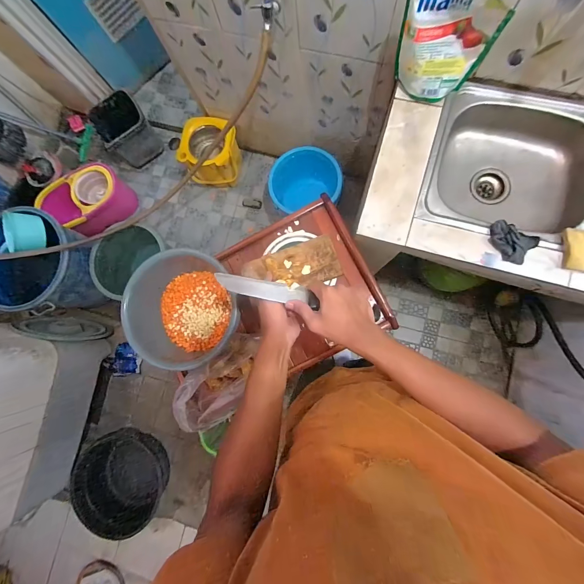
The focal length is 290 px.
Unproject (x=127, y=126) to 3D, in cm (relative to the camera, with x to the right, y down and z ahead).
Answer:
(-86.3, -87.0, 151.5)

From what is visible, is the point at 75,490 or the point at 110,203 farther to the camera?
the point at 110,203

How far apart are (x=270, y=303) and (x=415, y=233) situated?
517 mm

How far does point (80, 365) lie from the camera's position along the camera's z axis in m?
1.296

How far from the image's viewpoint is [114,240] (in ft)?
4.170

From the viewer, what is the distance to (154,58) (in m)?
1.520

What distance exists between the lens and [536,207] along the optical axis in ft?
2.776

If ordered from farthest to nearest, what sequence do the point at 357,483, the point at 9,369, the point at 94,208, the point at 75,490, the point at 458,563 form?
the point at 94,208, the point at 75,490, the point at 9,369, the point at 357,483, the point at 458,563

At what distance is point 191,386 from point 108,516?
3.573 feet

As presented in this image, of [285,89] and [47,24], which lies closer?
[285,89]

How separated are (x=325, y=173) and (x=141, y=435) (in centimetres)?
147.8

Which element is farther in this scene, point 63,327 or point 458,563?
point 63,327

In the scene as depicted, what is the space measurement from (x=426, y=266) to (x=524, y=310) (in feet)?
1.399

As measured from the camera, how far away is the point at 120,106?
1.461 m

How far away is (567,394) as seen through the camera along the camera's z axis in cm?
103.2

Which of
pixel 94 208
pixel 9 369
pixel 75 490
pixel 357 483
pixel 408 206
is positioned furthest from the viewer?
pixel 94 208

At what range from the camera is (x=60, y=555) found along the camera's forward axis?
4.648 feet

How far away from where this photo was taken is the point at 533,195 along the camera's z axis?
0.855 meters

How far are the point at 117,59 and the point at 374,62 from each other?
1394mm

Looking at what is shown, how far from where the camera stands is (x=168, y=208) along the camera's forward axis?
5.110 feet

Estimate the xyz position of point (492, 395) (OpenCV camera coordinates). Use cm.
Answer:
(24.5, 12.6, 35.1)

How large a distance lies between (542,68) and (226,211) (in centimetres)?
127.5

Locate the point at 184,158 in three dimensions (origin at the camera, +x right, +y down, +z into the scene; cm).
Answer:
(-50.4, -62.8, 135.3)
